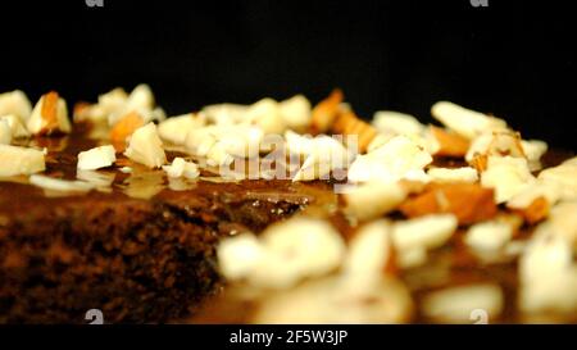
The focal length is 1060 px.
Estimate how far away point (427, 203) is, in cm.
10.2
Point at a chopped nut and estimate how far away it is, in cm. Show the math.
Position in the image: (337, 303)
Edges: (258, 308), (410, 300)
Span in pixels = √((410 − 258)² + (308 − 300)²) = 152 px
Real span ≈ 1.3 cm
Depth = focal length × real span ÷ span in pixels = 1060 × 1.3 ÷ 152 = 9.1 cm
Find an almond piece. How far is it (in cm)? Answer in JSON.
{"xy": [453, 203], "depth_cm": 10.3}
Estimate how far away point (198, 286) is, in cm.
11.5
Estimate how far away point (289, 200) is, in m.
0.112
